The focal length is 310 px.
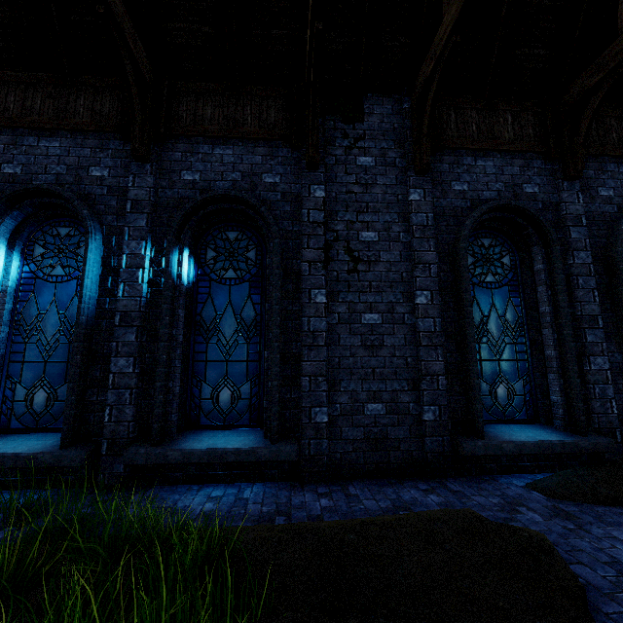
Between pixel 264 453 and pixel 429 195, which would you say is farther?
pixel 429 195

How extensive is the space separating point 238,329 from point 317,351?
151 cm

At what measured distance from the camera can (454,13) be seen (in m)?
4.48

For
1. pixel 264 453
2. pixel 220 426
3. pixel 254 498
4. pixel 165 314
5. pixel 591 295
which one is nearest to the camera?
pixel 254 498

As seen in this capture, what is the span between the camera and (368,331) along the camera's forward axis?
5.34 metres

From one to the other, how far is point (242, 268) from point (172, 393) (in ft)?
8.02

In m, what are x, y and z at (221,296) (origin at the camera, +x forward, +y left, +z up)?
(5.65, 1.63, 0.27)

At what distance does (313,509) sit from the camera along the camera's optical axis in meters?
3.90

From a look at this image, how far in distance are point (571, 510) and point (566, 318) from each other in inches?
119

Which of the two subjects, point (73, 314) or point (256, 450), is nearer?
point (256, 450)

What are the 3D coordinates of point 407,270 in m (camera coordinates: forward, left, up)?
(5.57, -1.72, 0.74)

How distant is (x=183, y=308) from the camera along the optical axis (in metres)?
5.23

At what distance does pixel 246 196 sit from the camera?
208 inches

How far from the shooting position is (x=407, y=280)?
5.54 m

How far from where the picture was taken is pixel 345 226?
5.63m

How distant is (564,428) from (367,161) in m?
5.82

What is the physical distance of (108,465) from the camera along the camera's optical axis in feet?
15.2

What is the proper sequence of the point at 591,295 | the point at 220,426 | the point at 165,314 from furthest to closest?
1. the point at 591,295
2. the point at 220,426
3. the point at 165,314

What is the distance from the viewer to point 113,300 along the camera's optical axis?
5109mm

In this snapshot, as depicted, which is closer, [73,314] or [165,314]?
[165,314]

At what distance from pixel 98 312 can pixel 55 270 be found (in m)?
1.39

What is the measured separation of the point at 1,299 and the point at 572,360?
968cm

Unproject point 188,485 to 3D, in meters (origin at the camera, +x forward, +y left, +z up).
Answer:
(4.71, 1.86, -2.63)
